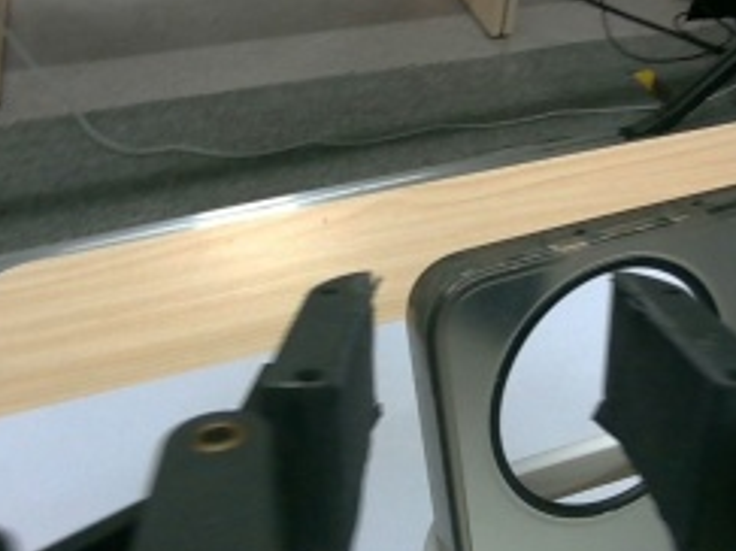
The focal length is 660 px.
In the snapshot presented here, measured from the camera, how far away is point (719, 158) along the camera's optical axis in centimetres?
37.3

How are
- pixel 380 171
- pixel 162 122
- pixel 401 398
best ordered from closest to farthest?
pixel 401 398 → pixel 380 171 → pixel 162 122

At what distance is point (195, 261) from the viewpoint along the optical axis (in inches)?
13.05

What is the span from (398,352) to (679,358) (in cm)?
19.2

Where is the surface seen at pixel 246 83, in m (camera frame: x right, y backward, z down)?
(-0.278, -1.573, -0.449)

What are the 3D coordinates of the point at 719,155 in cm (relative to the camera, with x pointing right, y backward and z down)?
(21.1, -37.5, -7.2)

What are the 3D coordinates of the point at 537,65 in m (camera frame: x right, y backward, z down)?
(0.423, -1.600, -0.524)

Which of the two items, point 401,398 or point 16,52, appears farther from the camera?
point 16,52

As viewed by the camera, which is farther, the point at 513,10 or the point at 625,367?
the point at 513,10

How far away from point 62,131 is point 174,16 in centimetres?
49.4

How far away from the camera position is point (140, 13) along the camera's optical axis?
1779 mm

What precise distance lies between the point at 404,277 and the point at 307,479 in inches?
9.67

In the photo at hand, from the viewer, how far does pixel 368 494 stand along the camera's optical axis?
22.8 cm

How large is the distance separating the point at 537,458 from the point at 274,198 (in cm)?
122.6

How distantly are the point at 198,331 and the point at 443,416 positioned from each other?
0.716 feet

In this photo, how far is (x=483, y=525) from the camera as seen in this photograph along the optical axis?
0.374 ft

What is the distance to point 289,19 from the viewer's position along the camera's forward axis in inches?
68.86

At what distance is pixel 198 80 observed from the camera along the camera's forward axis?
5.193ft

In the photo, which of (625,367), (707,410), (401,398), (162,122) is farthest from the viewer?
(162,122)

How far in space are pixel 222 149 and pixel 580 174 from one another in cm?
115.6

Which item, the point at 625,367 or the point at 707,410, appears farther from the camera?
the point at 625,367

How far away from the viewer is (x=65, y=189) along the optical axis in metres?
1.361

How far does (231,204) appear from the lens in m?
1.321
